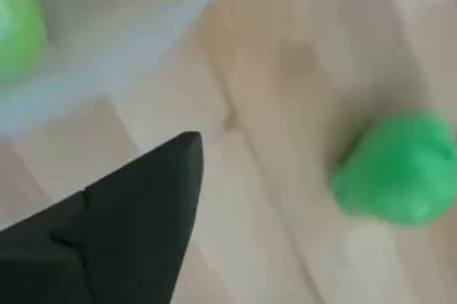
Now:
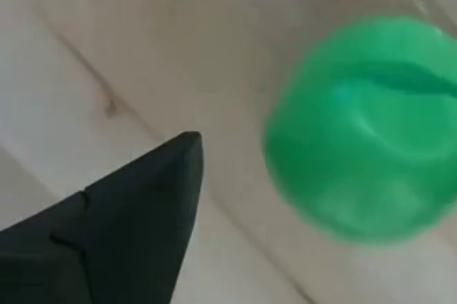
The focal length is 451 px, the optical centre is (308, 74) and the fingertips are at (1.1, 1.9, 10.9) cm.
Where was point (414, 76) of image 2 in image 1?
[447, 152]
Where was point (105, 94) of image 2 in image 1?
[229, 110]
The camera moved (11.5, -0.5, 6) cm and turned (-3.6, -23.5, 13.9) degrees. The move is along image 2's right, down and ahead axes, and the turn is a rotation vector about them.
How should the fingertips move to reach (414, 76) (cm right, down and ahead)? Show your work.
Same point in image 1: (447, 152)
Lens distortion: small
Corrected for the turn = (447, 152) rotated by (3.6, 23.5, -13.9) degrees = (708, 69)
Disparity in x = 708 - 414 = 294 px
Pixels from centre = 708 - 308 = 400 px
Depth = (focal length * move right - pixels from centre * move ahead) / disparity = (451 * 11.5 - 400 * 6) / 294 = (5186.5 - 2400) / 294 = 2786.5 / 294 = 9.5 cm
Right of the camera = (x - centre x) * depth / focal length = (414 - 308) * 9.5 / 451 = 2.2 cm
Down from the camera = (y - centre y) * depth / focal length = (76 - 74) * 9.5 / 451 = 0.0 cm
Offset = (right, down, depth) - fingertips = (2.2, 0.0, 9.5) - (1.1, 1.9, 10.9) = (1.1, -1.9, -1.4) cm
Would closing now pinch that exact spot? no
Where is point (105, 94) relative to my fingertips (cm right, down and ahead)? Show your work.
Same point in image 1: (229, 110)
Lens distortion: small
Corrected for the turn = (229, 110) rotated by (3.6, 23.5, -13.9) degrees = (423, 77)
Disparity in x = 423 - 105 = 318 px
Pixels from centre = 423 - 308 = 115 px
Depth = (focal length * move right - pixels from centre * move ahead) / disparity = (451 * 11.5 - 115 * 6) / 318 = (5186.5 - 690) / 318 = 4496.5 / 318 = 14.1 cm
Right of the camera = (x - centre x) * depth / focal length = (105 - 308) * 14.1 / 451 = -6.3 cm
Down from the camera = (y - centre y) * depth / focal length = (94 - 74) * 14.1 / 451 = 0.6 cm
Offset = (right, down, depth) - fingertips = (-6.3, 0.6, 14.1) - (1.1, 1.9, 10.9) = (-7.4, -1.3, 3.2) cm
Would closing now pinch that exact spot? no
